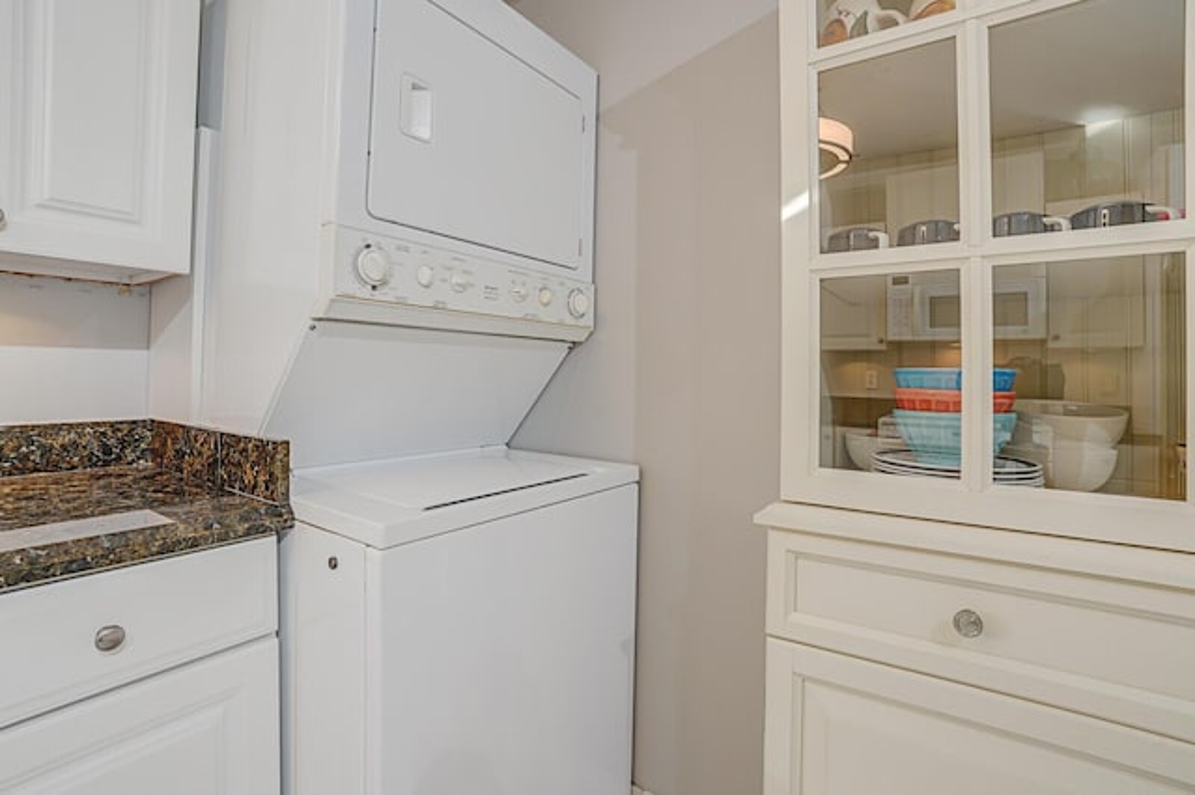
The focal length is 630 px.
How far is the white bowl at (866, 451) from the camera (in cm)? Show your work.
Edges: (845, 447), (903, 447)
Physical span ≈ 10.1 cm
Apparent span = 903 - 845 = 58 px
Depth = focal length * physical span / apparent span = 630 * 10.1 / 58 = 109.7 cm
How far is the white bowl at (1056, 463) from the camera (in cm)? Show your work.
Edges: (1006, 451), (1116, 465)
Physical span ≈ 16.5 cm
Apparent span = sqrt((1116 - 1006)^2 + (465 - 451)^2) = 111 px
Depth = focal length * physical span / apparent span = 630 * 16.5 / 111 = 93.6 cm
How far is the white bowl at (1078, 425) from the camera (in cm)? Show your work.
Edges: (1017, 423), (1128, 423)
Physical span ≈ 16.5 cm
Apparent span = 1128 - 1017 = 111 px
Depth = focal length * physical span / apparent span = 630 * 16.5 / 111 = 93.6 cm
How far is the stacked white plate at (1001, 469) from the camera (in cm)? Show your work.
Edges: (872, 458), (1043, 474)
Physical span ≈ 26.9 cm
Apparent span = sqrt((1043 - 872)^2 + (474 - 458)^2) = 172 px
Depth = focal length * physical span / apparent span = 630 * 26.9 / 172 = 98.5 cm
